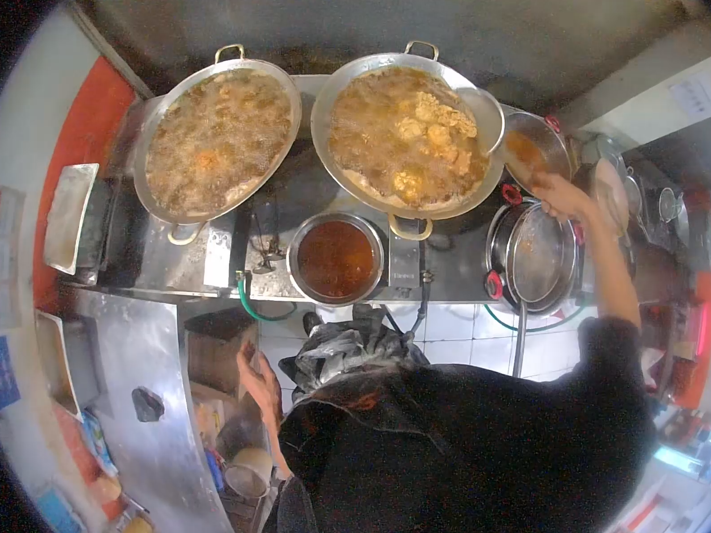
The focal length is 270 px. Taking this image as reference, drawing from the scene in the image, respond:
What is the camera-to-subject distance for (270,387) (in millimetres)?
489

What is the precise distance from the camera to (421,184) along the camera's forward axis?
1.931 ft

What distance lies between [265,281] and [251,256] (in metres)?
0.09

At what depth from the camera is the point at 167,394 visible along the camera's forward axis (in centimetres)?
55.6

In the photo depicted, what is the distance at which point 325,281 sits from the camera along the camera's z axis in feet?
2.50

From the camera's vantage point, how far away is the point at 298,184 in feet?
2.74

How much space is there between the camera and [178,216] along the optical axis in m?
0.55

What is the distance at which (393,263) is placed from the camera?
0.74m

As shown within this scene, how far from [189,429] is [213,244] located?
54.0 centimetres

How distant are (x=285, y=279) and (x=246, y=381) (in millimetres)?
358

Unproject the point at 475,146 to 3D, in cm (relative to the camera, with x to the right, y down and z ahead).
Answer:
(30.0, -30.7, 59.9)

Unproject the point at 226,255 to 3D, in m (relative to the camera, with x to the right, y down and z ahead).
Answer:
(-0.371, -0.032, 0.721)

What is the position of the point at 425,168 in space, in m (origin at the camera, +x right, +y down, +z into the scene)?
(0.157, -0.227, 0.589)

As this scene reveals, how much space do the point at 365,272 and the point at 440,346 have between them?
99.9cm

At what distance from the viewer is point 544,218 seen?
2.411 feet

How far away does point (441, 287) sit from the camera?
793mm
